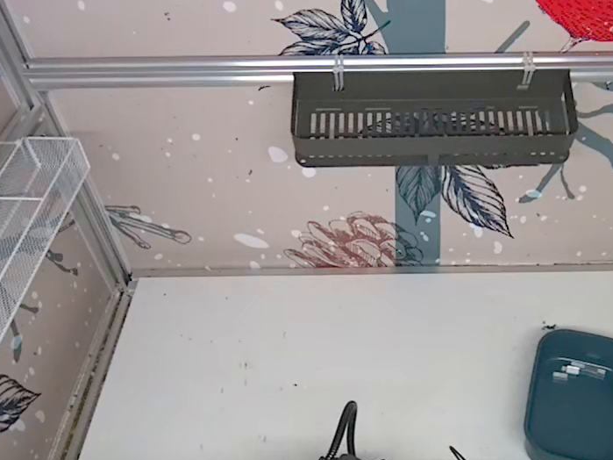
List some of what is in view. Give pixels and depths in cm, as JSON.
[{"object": "teal plastic tray", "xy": [583, 390], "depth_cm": 106.0}]
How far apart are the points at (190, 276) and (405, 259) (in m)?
0.424
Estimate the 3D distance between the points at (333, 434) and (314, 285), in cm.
58.2
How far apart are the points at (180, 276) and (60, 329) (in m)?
0.235
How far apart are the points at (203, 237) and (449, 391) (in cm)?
56.1
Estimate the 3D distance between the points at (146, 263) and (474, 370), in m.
0.680
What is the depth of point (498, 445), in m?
0.992
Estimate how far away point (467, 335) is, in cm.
113.4
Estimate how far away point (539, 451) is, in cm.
92.2
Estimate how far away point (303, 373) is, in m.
1.092
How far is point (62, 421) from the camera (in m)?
1.084
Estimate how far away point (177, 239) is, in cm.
122.9
